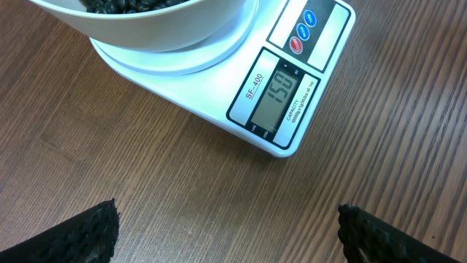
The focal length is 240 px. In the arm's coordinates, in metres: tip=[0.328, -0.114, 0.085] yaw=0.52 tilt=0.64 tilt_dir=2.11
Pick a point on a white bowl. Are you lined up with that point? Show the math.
White bowl: at (166, 29)
Where the gripper would land if lowered straight down: (233, 196)
Gap right in the image ≈ -0.034 m
Gap up in the image ≈ 0.089 m
Image right, in the arm's axes = (cos(yaw), sin(yaw)) = (cos(0.52), sin(0.52)) = (0.868, 0.497)
Image up, in the arm's axes = (-sin(yaw), cos(yaw)) = (-0.497, 0.868)
Move = gap right * image right + gap up * image up = -0.034 * (0.868, 0.497) + 0.089 * (-0.497, 0.868) = (-0.074, 0.060) m
Goal = tip + move = (0.328, -0.114) + (-0.074, 0.060) = (0.254, -0.054) m
Distance to move = sqrt((-0.074)^2 + 0.060^2) = 0.095 m
Lined up (within 0.02 m)? 0.095 >= 0.02, so no
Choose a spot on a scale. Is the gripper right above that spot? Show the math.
Scale: at (246, 79)
Where the gripper would land if lowered straight down: (233, 196)
Gap right in the image ≈ 0.010 m
Gap up in the image ≈ 0.091 m
Image right, in the arm's axes = (cos(yaw), sin(yaw)) = (cos(0.52), sin(0.52)) = (0.868, 0.497)
Image up, in the arm's axes = (-sin(yaw), cos(yaw)) = (-0.497, 0.868)
Move = gap right * image right + gap up * image up = 0.010 * (0.868, 0.497) + 0.091 * (-0.497, 0.868) = (-0.037, 0.084) m
Goal = tip + move = (0.328, -0.114) + (-0.037, 0.084) = (0.291, -0.030) m
Distance to move = sqrt((-0.037)^2 + 0.084^2) = 0.092 m
Lined up (within 0.02 m)? 0.092 >= 0.02, so no
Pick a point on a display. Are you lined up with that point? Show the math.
Display: at (282, 85)
Where the gripper would land if lowered straight down: (233, 196)
Gap right in the image ≈ 0.039 m
Gap up in the image ≈ 0.088 m
Image right, in the arm's axes = (cos(yaw), sin(yaw)) = (cos(0.52), sin(0.52)) = (0.868, 0.497)
Image up, in the arm's axes = (-sin(yaw), cos(yaw)) = (-0.497, 0.868)
Move = gap right * image right + gap up * image up = 0.039 * (0.868, 0.497) + 0.088 * (-0.497, 0.868) = (-0.010, 0.096) m
Goal = tip + move = (0.328, -0.114) + (-0.010, 0.096) = (0.318, -0.018) m
Distance to move = sqrt((-0.010)^2 + 0.096^2) = 0.097 m
Lined up (within 0.02 m)? 0.097 >= 0.02, so no
